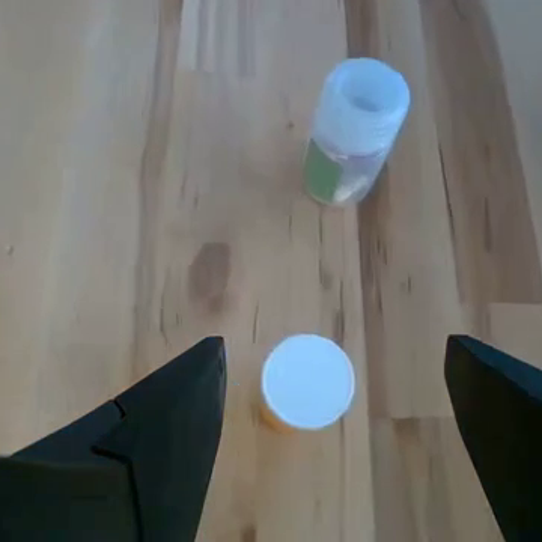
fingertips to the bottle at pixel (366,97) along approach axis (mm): 90
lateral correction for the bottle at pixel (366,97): right
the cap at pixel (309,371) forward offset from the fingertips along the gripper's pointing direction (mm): 24
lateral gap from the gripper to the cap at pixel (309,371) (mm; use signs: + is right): -7
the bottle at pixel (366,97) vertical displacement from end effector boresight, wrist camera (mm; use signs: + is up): +53
